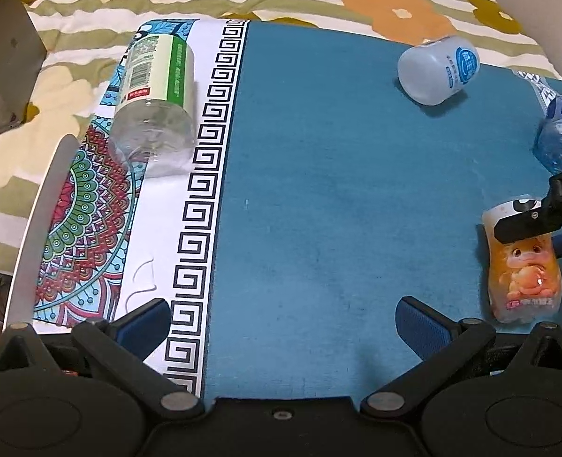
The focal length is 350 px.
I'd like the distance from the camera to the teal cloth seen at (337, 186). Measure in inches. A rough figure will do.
I'd say 11 inches.
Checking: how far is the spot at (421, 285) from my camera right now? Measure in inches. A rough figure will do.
Roughly 10 inches from the viewpoint.
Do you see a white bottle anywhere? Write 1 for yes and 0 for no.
1
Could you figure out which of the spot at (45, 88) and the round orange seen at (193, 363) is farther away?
I don't see any round orange in this image.
